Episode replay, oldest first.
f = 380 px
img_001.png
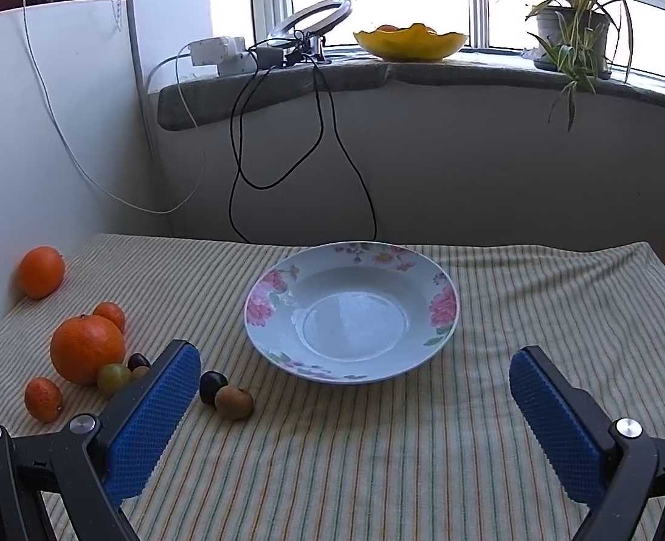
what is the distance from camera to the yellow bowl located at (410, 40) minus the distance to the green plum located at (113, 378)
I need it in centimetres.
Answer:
I'd say 20.7 centimeters.
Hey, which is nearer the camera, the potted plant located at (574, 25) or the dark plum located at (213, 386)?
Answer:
Pretty sure it's the dark plum.
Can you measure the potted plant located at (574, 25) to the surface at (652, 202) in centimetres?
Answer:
They're about 37.3 centimeters apart.
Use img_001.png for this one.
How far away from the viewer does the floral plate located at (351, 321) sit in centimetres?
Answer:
I'd say 32.8 centimeters.
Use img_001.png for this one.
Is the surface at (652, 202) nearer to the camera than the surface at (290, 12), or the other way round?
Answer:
The surface at (652, 202) is nearer the lens.
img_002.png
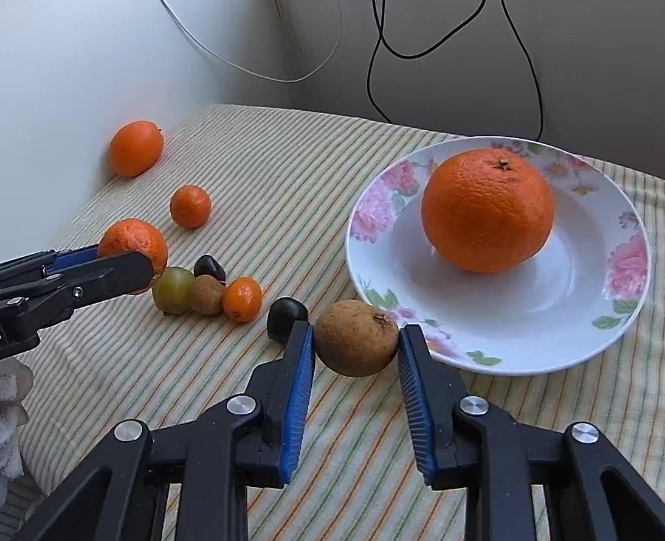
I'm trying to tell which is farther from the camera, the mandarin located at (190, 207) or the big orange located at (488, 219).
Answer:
The mandarin sits farther back.
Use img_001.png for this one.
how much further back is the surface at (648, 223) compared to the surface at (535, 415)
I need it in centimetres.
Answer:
About 42.1 centimeters.
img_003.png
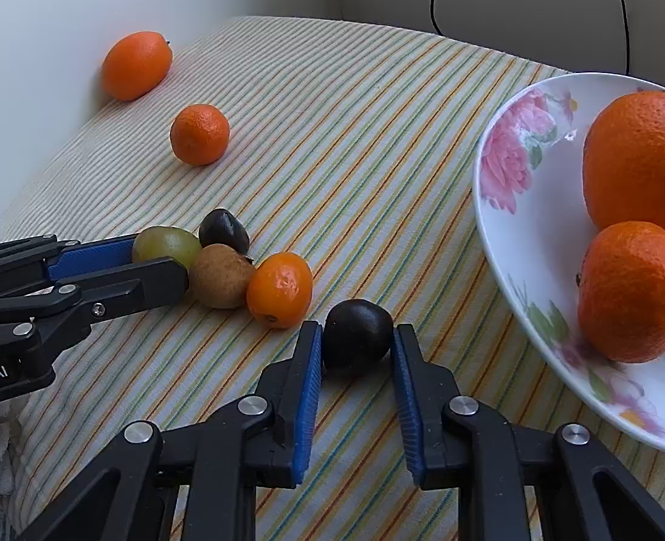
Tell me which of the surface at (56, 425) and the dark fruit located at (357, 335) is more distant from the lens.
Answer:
The surface at (56, 425).
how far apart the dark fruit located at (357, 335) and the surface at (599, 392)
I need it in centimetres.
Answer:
Approximately 7.2 centimeters.
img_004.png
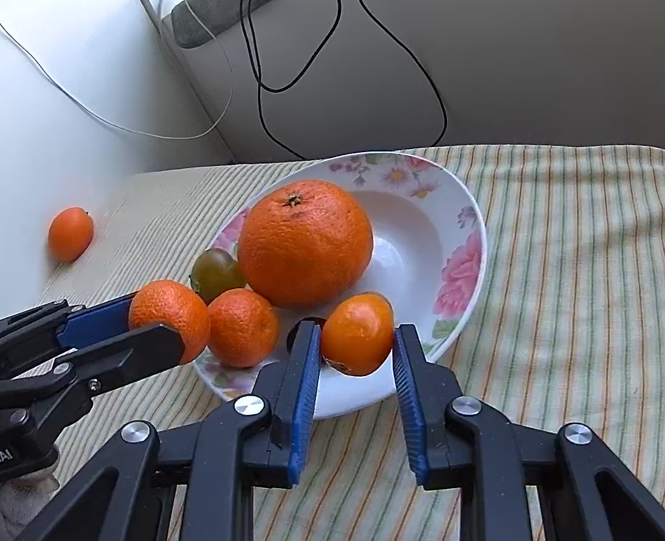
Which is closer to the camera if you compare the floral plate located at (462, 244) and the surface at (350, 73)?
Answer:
The floral plate located at (462, 244) sits closer.
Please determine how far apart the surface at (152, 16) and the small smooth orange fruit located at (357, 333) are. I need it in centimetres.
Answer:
That's roughly 66.7 centimeters.
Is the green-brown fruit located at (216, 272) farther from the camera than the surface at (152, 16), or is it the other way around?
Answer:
The surface at (152, 16) is the more distant one.
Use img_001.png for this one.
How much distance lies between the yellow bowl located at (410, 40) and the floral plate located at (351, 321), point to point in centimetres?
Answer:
approx 41.3 centimeters
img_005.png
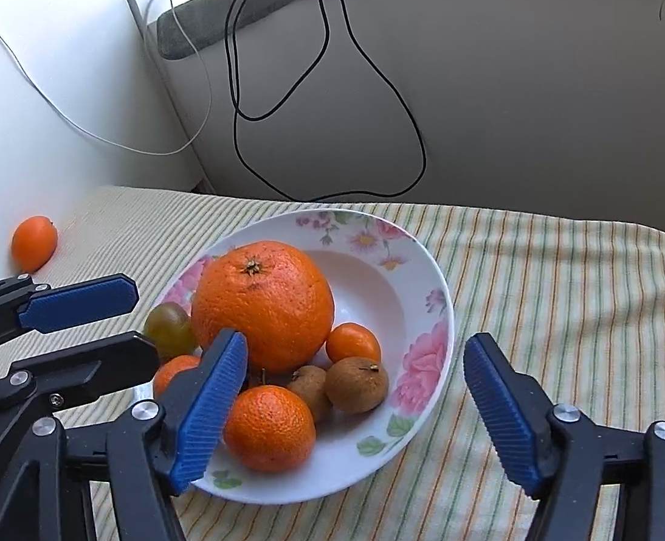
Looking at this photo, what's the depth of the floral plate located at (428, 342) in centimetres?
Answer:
I'd say 16.4 centimeters.
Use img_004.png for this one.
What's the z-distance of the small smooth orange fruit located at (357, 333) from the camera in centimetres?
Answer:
11.6 centimeters, roughly.
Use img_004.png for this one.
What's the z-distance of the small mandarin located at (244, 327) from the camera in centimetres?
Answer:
It's 16.9 centimeters away.
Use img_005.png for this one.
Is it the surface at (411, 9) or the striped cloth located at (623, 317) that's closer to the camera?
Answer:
The striped cloth located at (623, 317) is nearer.
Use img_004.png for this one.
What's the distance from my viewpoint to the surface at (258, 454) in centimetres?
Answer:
That's 7.1 centimeters.
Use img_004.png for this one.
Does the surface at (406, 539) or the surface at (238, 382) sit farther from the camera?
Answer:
Looks like the surface at (238, 382).
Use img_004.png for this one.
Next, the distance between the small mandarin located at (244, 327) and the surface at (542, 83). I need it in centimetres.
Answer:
They're about 40.9 centimeters apart.
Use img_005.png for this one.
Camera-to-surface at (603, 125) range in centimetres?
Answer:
Roughly 30.5 centimeters.
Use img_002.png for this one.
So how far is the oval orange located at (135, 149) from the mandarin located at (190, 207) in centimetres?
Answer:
Around 17.8 centimeters, point to point.
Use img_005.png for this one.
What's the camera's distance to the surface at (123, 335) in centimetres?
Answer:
Maybe 10.8 centimeters.
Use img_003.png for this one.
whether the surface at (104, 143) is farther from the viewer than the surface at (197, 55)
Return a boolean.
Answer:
false
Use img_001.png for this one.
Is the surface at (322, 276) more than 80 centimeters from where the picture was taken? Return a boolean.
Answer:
false
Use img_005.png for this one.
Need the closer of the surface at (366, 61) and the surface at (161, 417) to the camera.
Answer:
The closer one is the surface at (161, 417).
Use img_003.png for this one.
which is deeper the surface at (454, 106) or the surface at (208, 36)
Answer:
The surface at (208, 36) is the farther one.
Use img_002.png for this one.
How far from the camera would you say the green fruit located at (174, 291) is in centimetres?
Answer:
About 23.2 centimeters from the camera.
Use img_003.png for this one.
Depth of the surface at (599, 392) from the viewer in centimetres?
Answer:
Depth: 7.5 centimeters.
